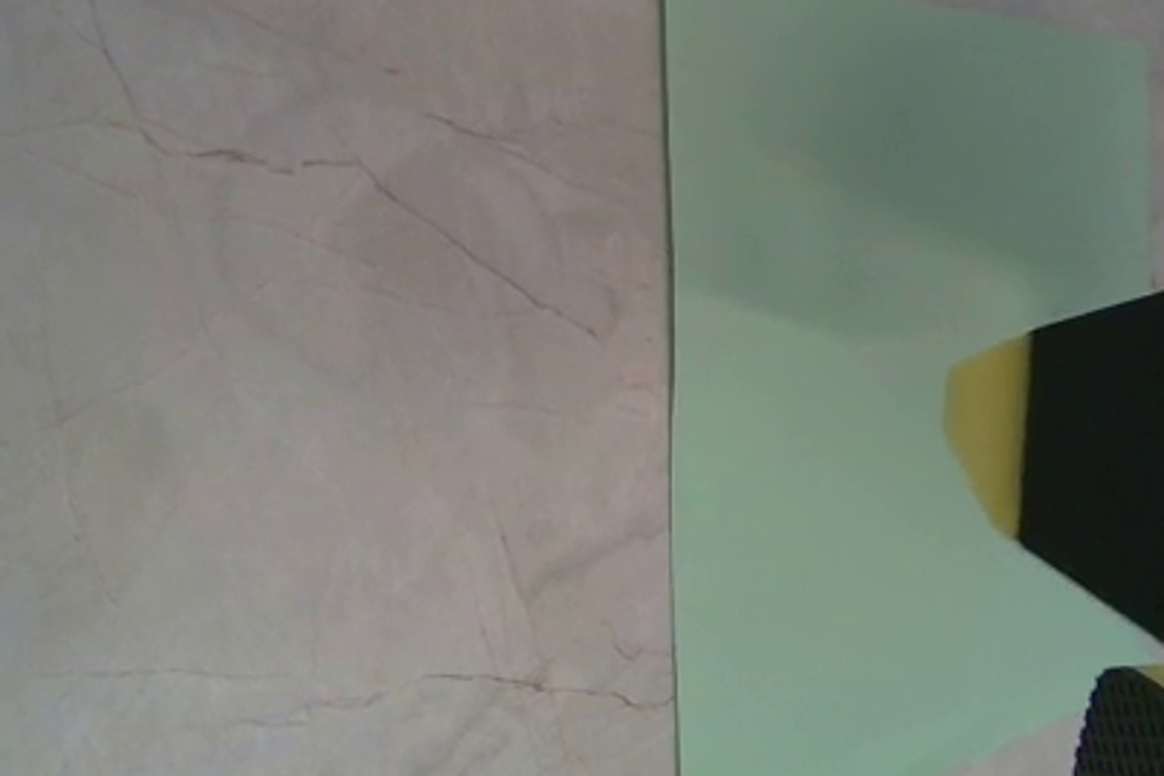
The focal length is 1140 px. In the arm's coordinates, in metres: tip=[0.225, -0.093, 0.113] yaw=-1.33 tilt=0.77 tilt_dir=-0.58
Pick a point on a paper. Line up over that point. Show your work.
Paper: pixel (913, 183)
Spot straight below the gripper: (147, 549)
Gap right in the image ≈ 0.182 m
Gap up in the image ≈ 0.069 m
Image right, in the arm's axes = (cos(yaw), sin(yaw)) = (cos(-1.33), sin(-1.33)) = (0.238, -0.971)
Image up, in the arm's axes = (-sin(yaw), cos(yaw)) = (0.971, 0.238)
Move = gap right × image right + gap up × image up = 0.182 × (0.238, -0.971) + 0.069 × (0.971, 0.238) = (0.110, -0.160) m
New position = tip + move = (0.225, -0.093) + (0.110, -0.160) = (0.335, -0.253) m
Length of the move = √(0.110² + (-0.160)²) = 0.194 m
Lined up before moving (within 0.02 m)? 0.194 ≥ 0.02, so no
